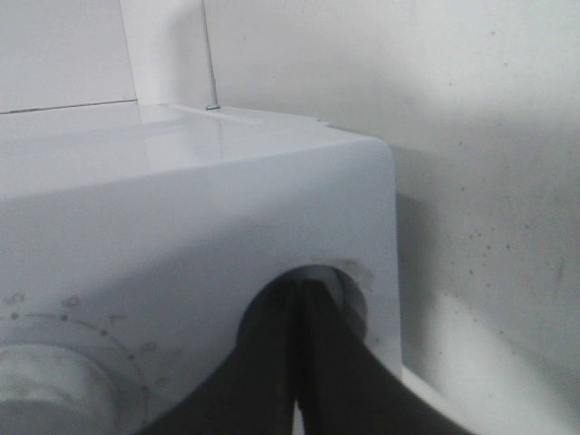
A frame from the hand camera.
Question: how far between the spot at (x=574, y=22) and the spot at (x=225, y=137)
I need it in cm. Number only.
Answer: 9.1

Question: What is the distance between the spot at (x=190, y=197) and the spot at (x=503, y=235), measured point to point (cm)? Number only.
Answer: 7.3

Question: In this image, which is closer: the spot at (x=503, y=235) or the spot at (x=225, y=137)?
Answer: spot at (x=503, y=235)

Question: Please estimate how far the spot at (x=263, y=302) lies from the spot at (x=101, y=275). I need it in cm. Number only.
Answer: 3.5

